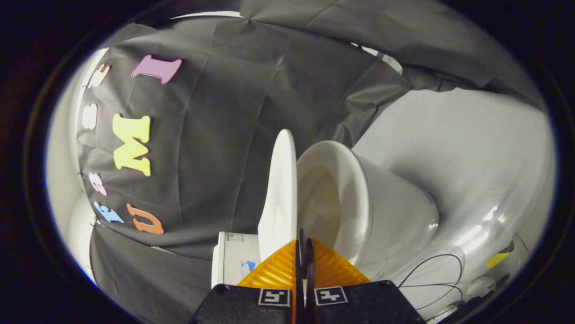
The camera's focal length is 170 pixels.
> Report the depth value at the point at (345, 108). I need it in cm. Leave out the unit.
91.2
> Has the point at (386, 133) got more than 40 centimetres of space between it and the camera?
yep
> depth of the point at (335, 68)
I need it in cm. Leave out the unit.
72.8
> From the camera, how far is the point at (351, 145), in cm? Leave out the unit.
101.3
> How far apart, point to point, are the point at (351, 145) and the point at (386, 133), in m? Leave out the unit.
0.294
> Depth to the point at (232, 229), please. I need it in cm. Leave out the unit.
118.2
